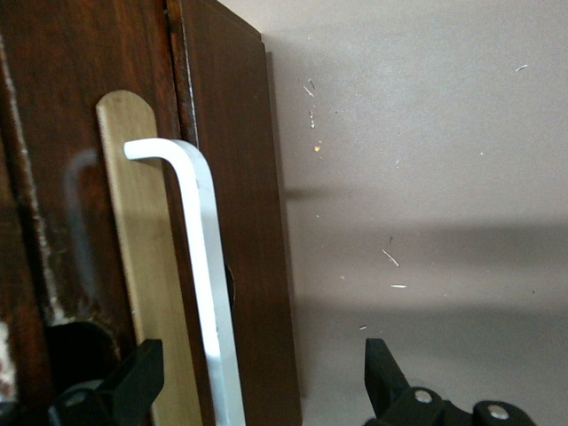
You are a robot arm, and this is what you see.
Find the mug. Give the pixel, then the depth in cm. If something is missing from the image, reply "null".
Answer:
null
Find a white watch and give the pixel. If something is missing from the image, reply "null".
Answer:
null
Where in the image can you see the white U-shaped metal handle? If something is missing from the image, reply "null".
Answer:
[209, 293]
